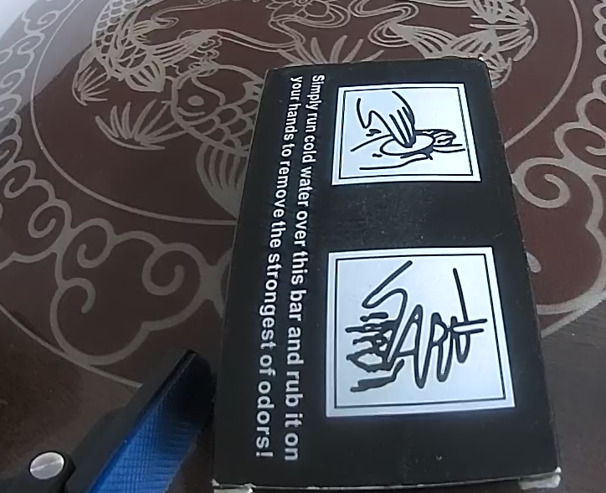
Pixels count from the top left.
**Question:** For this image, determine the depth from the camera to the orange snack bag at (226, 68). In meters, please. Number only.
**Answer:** No orange snack bag in view

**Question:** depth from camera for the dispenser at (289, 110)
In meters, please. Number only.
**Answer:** Not in the image

